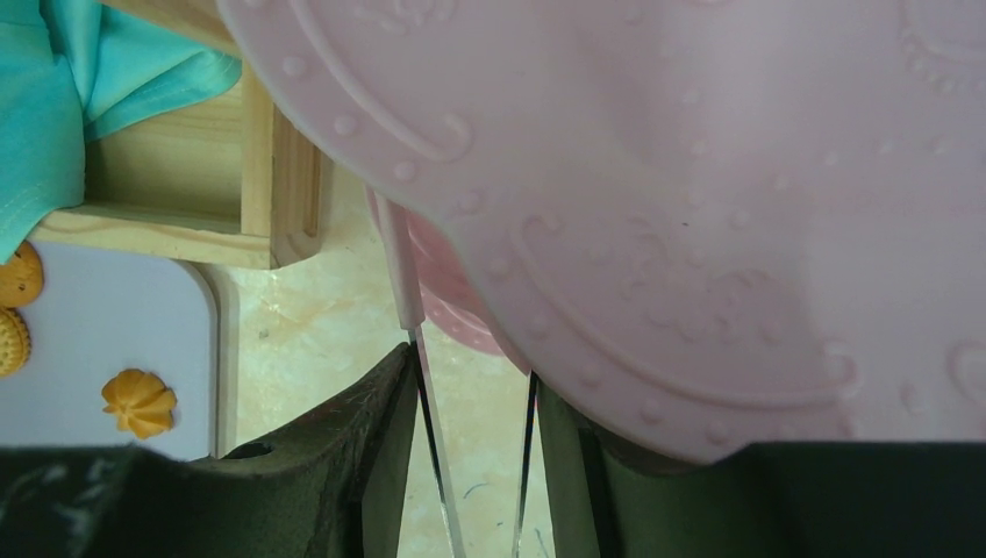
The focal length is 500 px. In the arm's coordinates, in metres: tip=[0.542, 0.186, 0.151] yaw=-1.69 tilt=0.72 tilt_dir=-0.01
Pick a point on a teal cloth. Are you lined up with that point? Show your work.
Teal cloth: pixel (100, 70)
Spot straight below the gripper: (506, 284)
Offset right in the picture ≈ -0.204 m
Offset up in the picture ≈ 0.108 m
Picture right, in the arm's axes = (cos(yaw), sin(yaw)) = (cos(-1.69), sin(-1.69)) = (-0.119, -0.993)
Picture up, in the arm's axes = (-sin(yaw), cos(yaw)) = (0.993, -0.119)
Move = offset right × picture right + offset up × picture up = -0.204 × (-0.119, -0.993) + 0.108 × (0.993, -0.119) = (0.132, 0.190) m
Goal = tip + move = (0.542, 0.186) + (0.132, 0.190) = (0.674, 0.376) m
Length of the move = √(0.132² + 0.190²) = 0.231 m
Lined up (within 0.02 m)? 0.231 ≥ 0.02, so no
